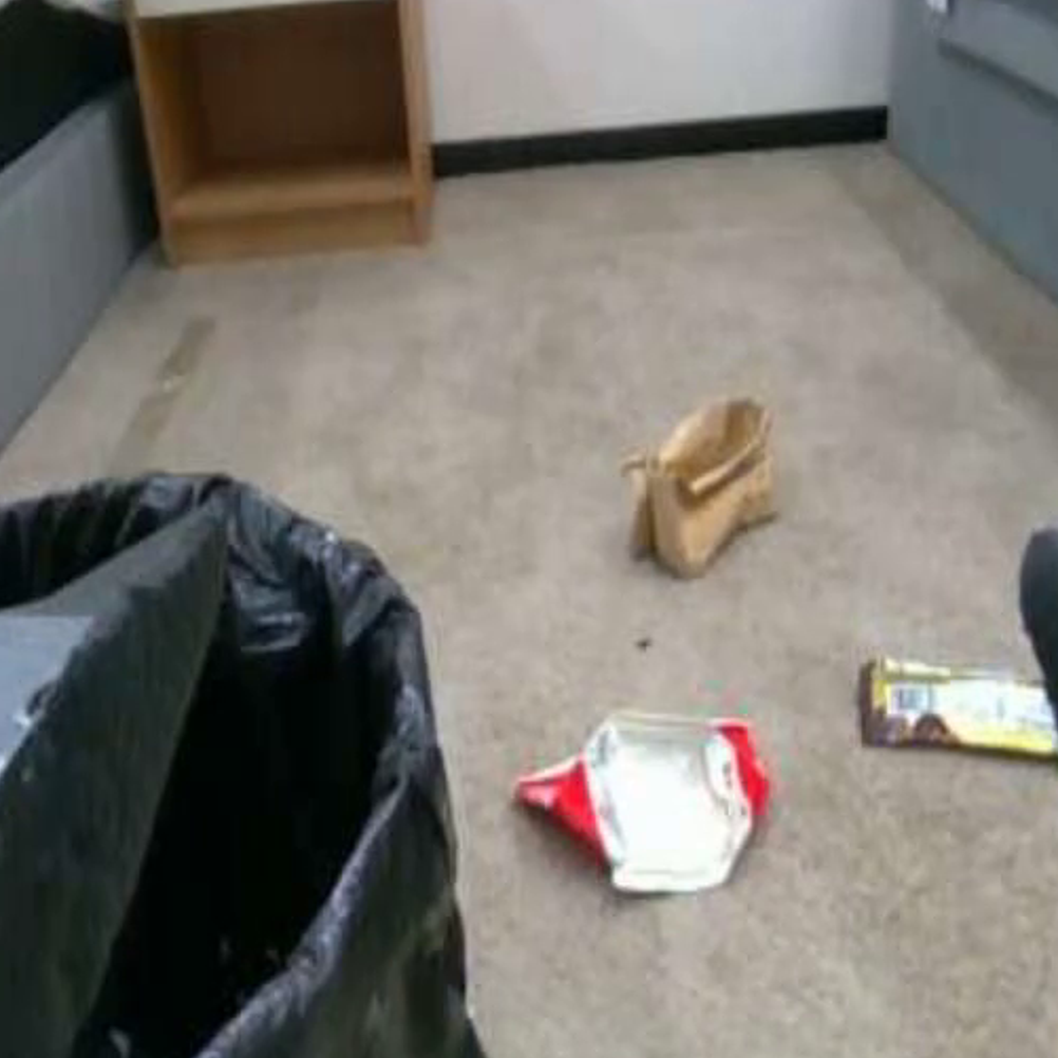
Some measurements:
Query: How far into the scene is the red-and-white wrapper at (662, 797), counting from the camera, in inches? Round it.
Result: 25
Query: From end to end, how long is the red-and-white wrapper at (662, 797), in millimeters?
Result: 158
